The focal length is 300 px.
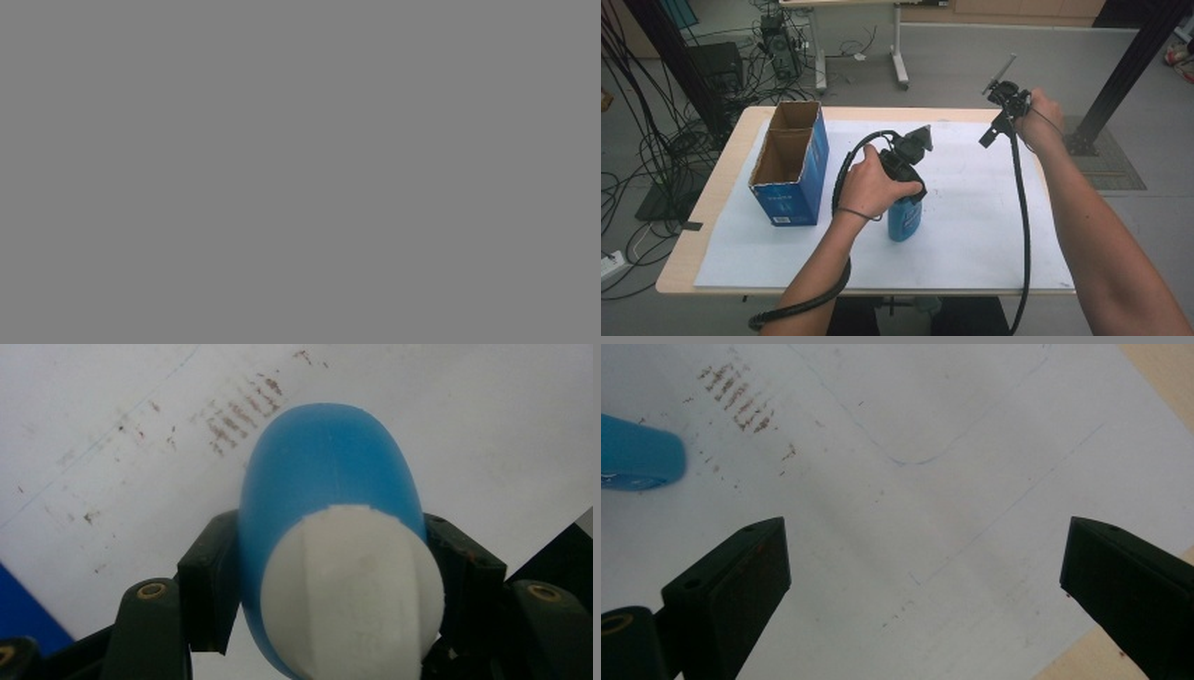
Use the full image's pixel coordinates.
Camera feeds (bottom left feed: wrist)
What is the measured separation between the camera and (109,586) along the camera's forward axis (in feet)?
0.789

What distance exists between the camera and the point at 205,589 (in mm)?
71

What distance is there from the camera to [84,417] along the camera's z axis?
237 mm

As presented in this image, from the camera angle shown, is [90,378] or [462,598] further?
[90,378]

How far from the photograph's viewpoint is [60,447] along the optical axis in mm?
237

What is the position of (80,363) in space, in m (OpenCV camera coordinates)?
(-0.169, -0.116, 0.236)

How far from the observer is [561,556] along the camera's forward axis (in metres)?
0.317

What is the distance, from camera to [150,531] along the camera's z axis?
23.9 cm

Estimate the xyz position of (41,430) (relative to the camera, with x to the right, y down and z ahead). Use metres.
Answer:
(-0.201, -0.065, 0.237)

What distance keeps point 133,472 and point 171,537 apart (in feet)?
0.196

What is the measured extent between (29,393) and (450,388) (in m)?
0.331

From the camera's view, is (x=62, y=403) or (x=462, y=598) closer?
(x=462, y=598)

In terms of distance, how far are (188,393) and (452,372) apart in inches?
8.20

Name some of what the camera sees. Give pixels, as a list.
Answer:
- blue bottle [329,484]

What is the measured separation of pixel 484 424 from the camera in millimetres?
238

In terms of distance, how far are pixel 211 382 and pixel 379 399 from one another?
132mm

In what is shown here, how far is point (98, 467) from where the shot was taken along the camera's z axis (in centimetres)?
23.8
